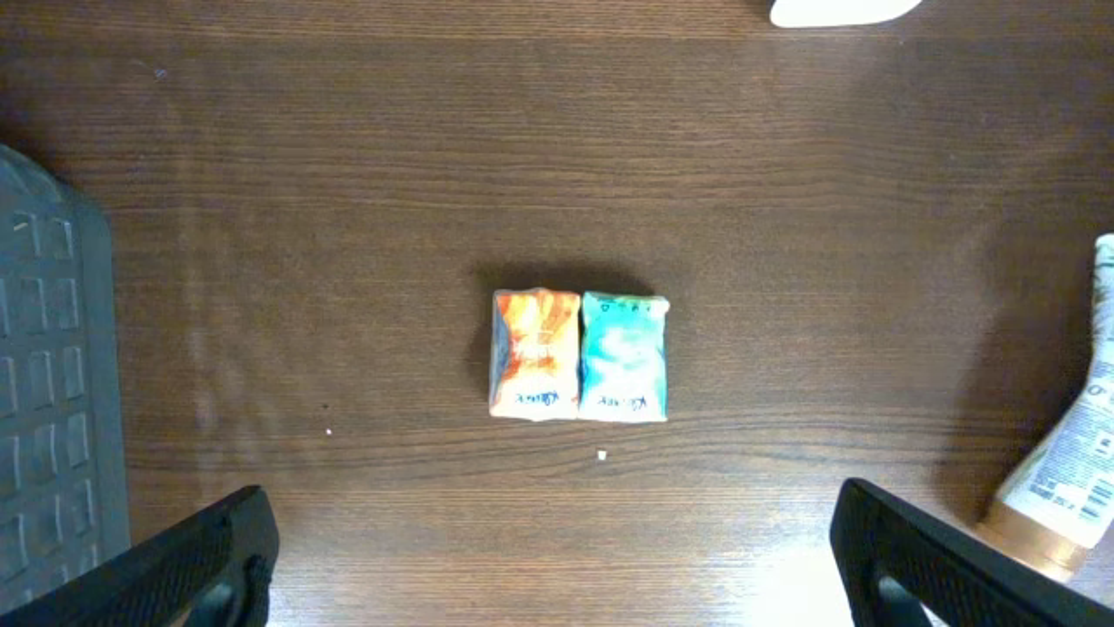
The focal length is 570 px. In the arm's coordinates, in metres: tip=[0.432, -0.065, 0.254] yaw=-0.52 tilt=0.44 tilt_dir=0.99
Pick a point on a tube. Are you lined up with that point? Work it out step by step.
Tube: pixel (1050, 512)
Spot straight below the gripper: (545, 365)
Gap right in the image: about 0.317 m
Gap up in the image: about -0.093 m
Image right, in the arm's axes = (cos(yaw), sin(yaw)) = (cos(-0.52), sin(-0.52)) = (0.868, -0.497)
Image up, in the arm's axes = (-sin(yaw), cos(yaw)) = (0.497, 0.868)
Move = gap right * image right + gap up * image up = 0.317 * (0.868, -0.497) + (-0.093) * (0.497, 0.868) = (0.229, -0.238) m
Goal = tip + move = (0.432, -0.065) + (0.229, -0.238) = (0.661, -0.303) m
Length of the move = sqrt(0.229^2 + (-0.238)^2) = 0.330 m
Lined up (within 0.02 m)? 0.330 >= 0.02, so no
